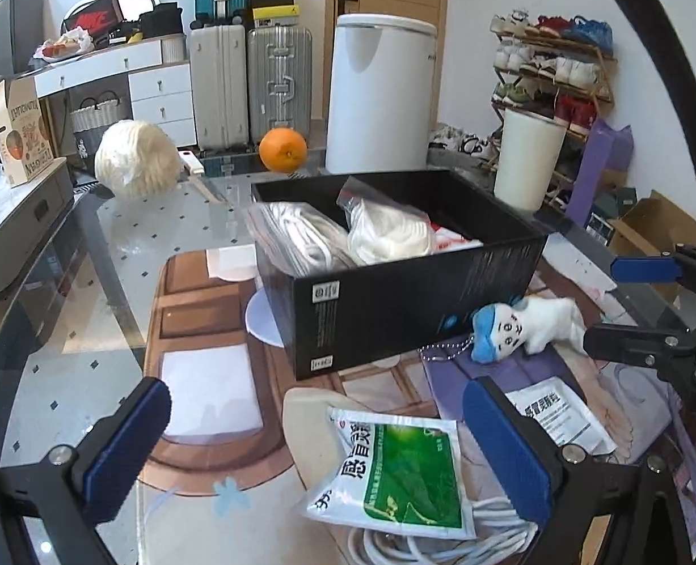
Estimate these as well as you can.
Of the point at <322, 256> and the point at <408, 82>, the more remote from the camera is the point at <408, 82>.
A straight line from the point at <207, 168> to the point at <379, 521> would be 49.3cm long.
The z-distance from the camera to the point at <379, 521> is 10.5cm.
